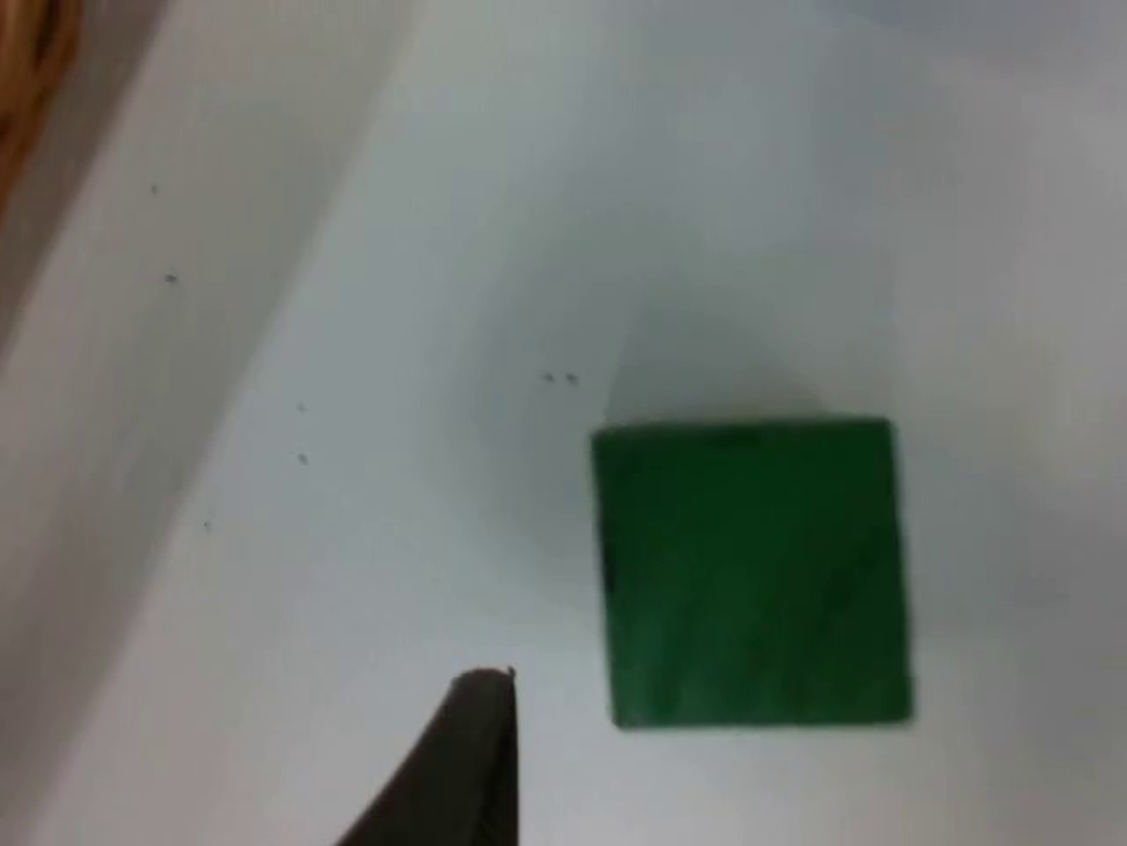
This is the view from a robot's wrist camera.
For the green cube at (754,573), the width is 5 cm.
